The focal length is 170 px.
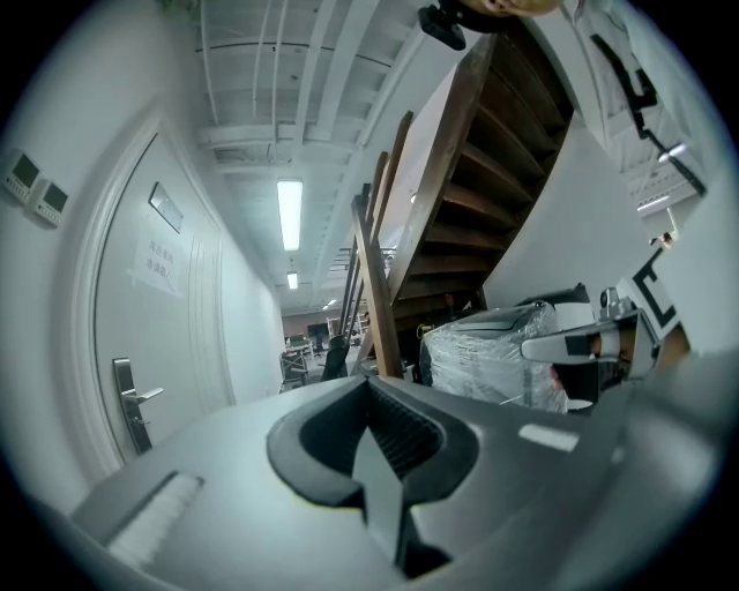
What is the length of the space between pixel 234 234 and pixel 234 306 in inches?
27.95

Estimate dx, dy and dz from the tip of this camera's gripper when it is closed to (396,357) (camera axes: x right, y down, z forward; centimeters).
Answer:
(21.4, 42.8, 117.9)

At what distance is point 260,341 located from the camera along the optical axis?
6.895ft

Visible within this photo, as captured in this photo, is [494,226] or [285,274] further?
[285,274]

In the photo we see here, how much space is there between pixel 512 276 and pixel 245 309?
279.8 cm

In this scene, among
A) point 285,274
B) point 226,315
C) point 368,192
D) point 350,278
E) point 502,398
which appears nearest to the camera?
point 502,398

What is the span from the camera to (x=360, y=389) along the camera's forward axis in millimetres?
94

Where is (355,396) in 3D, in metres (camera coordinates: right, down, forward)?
(-0.007, 0.057, 0.089)

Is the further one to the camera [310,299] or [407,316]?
[310,299]

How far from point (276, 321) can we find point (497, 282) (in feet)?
12.52

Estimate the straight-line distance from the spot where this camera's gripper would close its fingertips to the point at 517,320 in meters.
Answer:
0.77

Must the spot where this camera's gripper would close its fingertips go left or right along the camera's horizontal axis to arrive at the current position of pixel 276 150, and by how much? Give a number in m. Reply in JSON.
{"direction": "left", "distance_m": 0.678}

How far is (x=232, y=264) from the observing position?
137.7 centimetres

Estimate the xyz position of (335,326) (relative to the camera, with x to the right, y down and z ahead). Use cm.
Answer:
(-59.0, 57.1, 312.5)

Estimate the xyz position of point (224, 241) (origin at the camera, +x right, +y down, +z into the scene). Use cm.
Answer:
(-118.7, -44.2, 117.7)

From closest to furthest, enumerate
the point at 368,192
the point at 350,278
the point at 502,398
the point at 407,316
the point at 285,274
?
the point at 502,398 < the point at 368,192 < the point at 407,316 < the point at 350,278 < the point at 285,274

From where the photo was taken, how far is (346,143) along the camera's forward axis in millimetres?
938

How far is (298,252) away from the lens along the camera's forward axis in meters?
2.80

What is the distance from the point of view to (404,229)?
1.10m

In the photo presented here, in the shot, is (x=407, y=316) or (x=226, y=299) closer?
(x=226, y=299)

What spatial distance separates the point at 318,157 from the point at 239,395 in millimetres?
2041

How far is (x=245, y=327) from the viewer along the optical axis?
1.59m

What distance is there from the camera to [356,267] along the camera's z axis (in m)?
1.77

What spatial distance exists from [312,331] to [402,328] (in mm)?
2989

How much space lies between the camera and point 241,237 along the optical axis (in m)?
1.66

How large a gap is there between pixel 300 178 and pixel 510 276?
2.07 m

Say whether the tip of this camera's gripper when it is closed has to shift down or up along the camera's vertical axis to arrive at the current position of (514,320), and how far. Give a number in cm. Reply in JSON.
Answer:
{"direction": "down", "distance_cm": 5.2}
